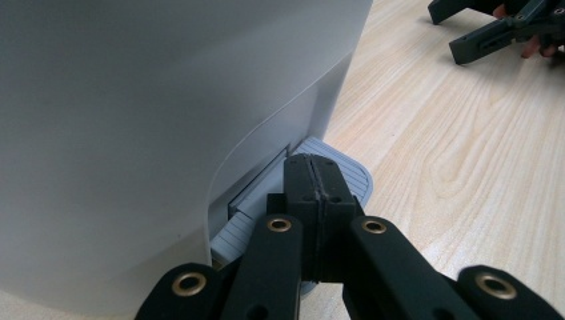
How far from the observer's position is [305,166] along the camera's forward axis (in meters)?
0.094

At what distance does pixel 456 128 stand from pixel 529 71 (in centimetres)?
13.6

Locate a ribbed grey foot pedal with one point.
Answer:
[347,175]

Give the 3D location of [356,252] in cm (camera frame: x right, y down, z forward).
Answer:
(1.7, 2.1, 6.7)

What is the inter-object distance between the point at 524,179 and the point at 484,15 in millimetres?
265

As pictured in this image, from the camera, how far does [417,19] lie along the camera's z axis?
319 millimetres

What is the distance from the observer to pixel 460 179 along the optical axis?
0.164 meters

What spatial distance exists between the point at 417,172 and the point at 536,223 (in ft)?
0.205

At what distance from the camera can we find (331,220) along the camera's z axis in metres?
0.076

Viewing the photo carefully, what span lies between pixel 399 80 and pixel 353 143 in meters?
0.089

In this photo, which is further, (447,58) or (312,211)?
(447,58)

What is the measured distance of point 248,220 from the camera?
9.0cm

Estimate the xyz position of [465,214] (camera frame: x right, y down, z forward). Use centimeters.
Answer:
(9.5, 2.8, 14.8)

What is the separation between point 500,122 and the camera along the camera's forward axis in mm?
204

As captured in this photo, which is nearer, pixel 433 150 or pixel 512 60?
pixel 433 150

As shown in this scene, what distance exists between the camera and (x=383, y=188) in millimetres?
154

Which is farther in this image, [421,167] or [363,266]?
[421,167]

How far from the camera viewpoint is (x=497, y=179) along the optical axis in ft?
0.548
